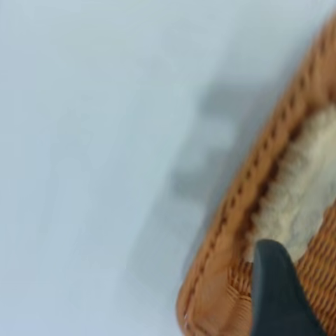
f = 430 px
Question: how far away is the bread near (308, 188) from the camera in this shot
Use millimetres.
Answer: Approximately 351 millimetres.

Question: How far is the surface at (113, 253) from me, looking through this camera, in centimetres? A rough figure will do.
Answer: Approximately 46 centimetres.

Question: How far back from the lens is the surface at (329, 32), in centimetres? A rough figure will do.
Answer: Approximately 32 centimetres.

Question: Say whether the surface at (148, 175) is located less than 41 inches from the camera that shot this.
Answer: Yes.

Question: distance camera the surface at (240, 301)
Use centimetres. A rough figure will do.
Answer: Approximately 41 centimetres.

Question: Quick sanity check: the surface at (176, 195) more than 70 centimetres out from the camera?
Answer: No.

